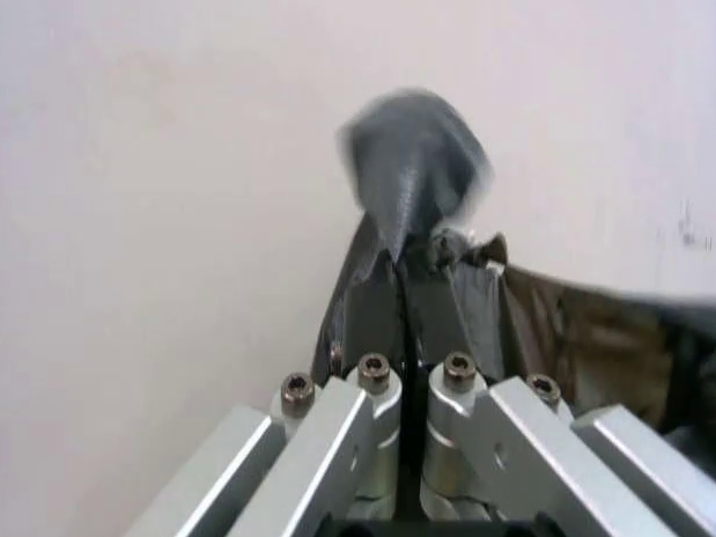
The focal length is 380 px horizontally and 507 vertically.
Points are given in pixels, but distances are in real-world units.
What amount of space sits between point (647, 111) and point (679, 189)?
136 mm

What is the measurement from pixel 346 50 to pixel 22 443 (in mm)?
280

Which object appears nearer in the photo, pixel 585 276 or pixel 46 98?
pixel 46 98

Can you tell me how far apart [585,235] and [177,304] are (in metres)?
0.454

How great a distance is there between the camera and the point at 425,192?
0.135 m

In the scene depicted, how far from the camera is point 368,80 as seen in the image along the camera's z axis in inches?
11.85

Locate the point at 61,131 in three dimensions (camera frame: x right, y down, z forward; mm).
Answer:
(-166, -58, 210)

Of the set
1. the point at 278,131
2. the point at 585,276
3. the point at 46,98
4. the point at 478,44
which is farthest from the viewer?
the point at 585,276

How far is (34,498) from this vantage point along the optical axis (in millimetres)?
214

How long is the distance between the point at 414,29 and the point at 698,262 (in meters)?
0.621

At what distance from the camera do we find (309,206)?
0.937 feet

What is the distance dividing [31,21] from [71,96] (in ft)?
0.101

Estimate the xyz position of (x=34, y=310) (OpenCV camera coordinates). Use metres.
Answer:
(-0.181, 0.018, 0.209)

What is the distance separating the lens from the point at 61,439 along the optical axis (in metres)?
0.219

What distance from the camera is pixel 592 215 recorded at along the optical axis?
1.521 ft

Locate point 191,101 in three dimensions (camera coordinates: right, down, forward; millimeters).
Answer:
(-107, -80, 241)

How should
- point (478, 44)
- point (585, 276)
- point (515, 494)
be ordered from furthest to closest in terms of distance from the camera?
point (585, 276)
point (478, 44)
point (515, 494)

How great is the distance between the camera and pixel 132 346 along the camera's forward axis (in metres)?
0.233

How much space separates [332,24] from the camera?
0.930ft

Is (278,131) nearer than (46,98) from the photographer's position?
No

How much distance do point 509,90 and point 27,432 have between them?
1.409 feet

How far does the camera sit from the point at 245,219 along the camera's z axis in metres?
0.263

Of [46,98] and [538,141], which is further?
[538,141]
